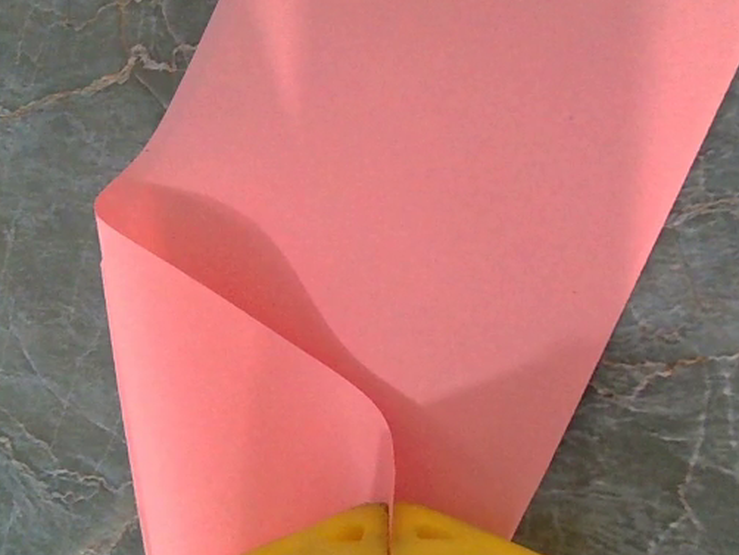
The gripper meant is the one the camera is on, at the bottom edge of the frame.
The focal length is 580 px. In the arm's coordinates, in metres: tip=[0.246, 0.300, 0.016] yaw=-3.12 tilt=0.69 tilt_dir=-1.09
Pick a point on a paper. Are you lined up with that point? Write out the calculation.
Paper: pixel (476, 189)
Where the gripper would land, going straight down: (399, 530)
Gap right in the picture ≈ 0.014 m
Gap up in the picture ≈ 0.056 m
Picture right, in the arm's axes = (cos(yaw), sin(yaw)) = (cos(-3.12), sin(-3.12)) = (-1.000, -0.022)
Picture up, in the arm's axes = (-sin(yaw), cos(yaw)) = (0.022, -1.000)
Move = gap right × picture right + gap up × picture up = 0.014 × (-1.000, -0.022) + 0.056 × (0.022, -1.000) = (-0.013, -0.056) m
Goal = tip + move = (0.246, 0.300) + (-0.013, -0.056) = (0.233, 0.244) m
Distance to move = √((-0.013)² + (-0.056)²) = 0.057 m
Lined up (within 0.02 m)? 0.057 ≥ 0.02, so no
